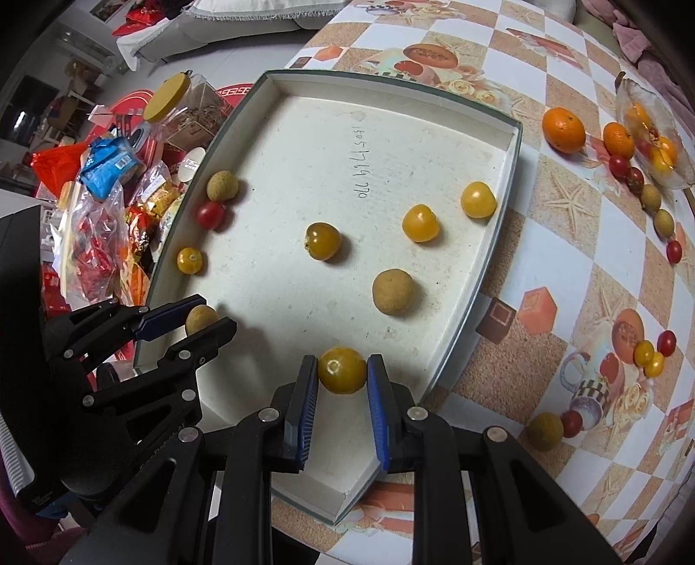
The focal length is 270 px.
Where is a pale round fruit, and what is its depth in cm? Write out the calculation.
Location: (392, 287)
Endpoints: (393, 268), (393, 315)
Size in pixels = 315 - 268 = 47 px
True size: about 2.5 cm
Depth = focal length * true size / size in pixels = 270 * 2.5 / 47 = 14.4 cm
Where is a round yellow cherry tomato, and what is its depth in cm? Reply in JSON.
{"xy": [478, 203], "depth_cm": 13.7}
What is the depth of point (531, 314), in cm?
14.2
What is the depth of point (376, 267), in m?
0.165
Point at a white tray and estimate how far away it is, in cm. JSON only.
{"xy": [293, 142], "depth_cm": 18.7}
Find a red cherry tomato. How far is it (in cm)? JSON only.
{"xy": [211, 214], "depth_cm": 18.2}
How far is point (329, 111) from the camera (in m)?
0.181
